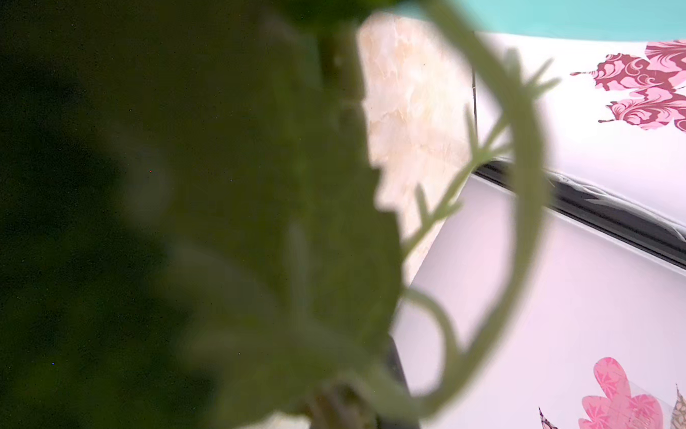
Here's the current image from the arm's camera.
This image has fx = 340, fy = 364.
lens-to-spot at pixel <595, 323> distance: 550 millimeters.
the spot at pixel <583, 380> depth from viewpoint: 533 millimeters.
the spot at pixel <580, 159> distance to camera: 525 millimeters.
farther from lens, the spot at pixel <669, 351> or the spot at pixel <399, 426>: The spot at pixel <669, 351>.
viewer distance to the spot at pixel <657, 100>: 364 millimeters.
distance from camera to the spot at pixel <627, 266>: 556 millimeters.
the spot at pixel <669, 351> → the spot at pixel <595, 323> length: 93 millimeters.
